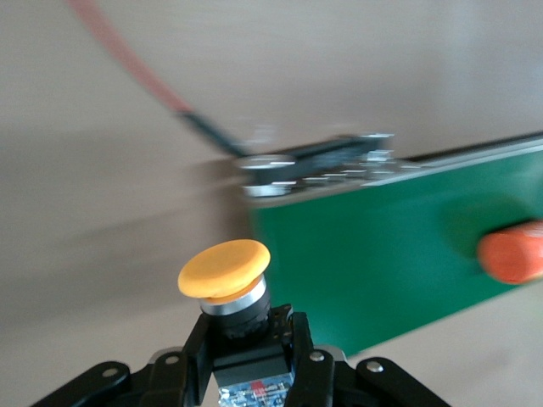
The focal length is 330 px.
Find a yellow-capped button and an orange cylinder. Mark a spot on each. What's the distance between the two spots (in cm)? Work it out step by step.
Yellow-capped button: pixel (217, 273), depth ~ 12.5 cm
Orange cylinder: pixel (510, 253), depth ~ 28.5 cm
Difference across the image ~ 22.9 cm
Depth difference = 28.5 - 12.5 = 16.0 cm
Distance = sqrt(difference across the image**2 + depth difference**2) = sqrt(22.9**2 + 16.0**2) = 27.9 cm
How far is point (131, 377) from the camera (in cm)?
11.2
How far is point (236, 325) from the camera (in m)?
0.129
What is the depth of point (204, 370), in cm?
13.3
